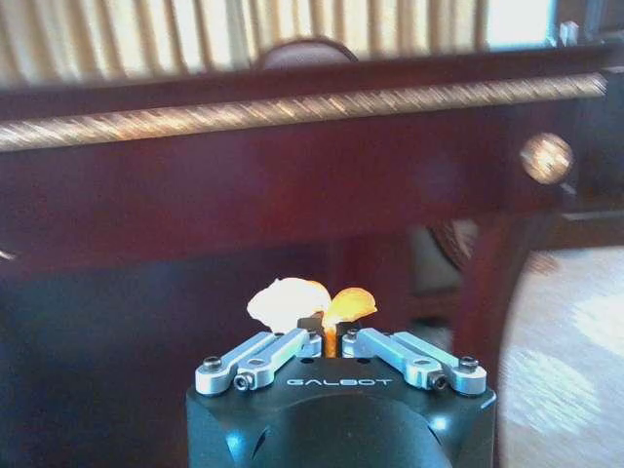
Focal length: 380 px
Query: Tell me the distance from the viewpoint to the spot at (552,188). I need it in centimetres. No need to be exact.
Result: Approximately 39 cm
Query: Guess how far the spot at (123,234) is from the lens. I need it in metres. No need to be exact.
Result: Approximately 0.35 m
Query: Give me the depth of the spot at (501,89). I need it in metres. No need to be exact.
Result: Approximately 0.34 m
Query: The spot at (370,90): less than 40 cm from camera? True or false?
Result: True
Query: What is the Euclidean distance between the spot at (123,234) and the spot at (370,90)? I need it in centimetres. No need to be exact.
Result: Approximately 26 cm
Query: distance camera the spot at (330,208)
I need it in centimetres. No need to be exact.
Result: Approximately 37 cm
